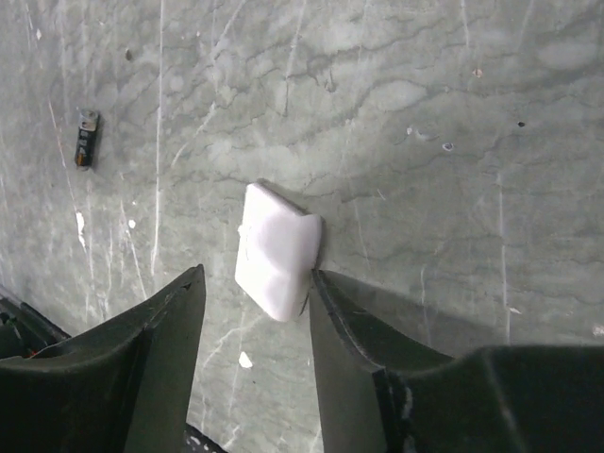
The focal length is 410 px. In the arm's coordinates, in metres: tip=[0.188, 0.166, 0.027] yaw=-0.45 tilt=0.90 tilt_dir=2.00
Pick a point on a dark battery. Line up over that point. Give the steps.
Dark battery: at (88, 115)
Where the gripper would land: (278, 265)
Gap right in the image ≈ -0.143 m
Gap up in the image ≈ 0.048 m
Image right, in the arm's axes = (cos(yaw), sin(yaw)) = (cos(-0.45), sin(-0.45)) = (0.900, -0.435)
Image up, in the arm's axes = (-sin(yaw), cos(yaw)) = (0.435, 0.900)
Move = gap right × image right + gap up × image up = -0.143 × (0.900, -0.435) + 0.048 × (0.435, 0.900) = (-0.108, 0.105) m
New position = tip + move = (0.188, 0.166) + (-0.108, 0.105) = (0.080, 0.271) m
Length of the move = √((-0.108)² + 0.105²) = 0.151 m
Lined up before moving (within 0.02 m)? 0.151 ≥ 0.02, so no
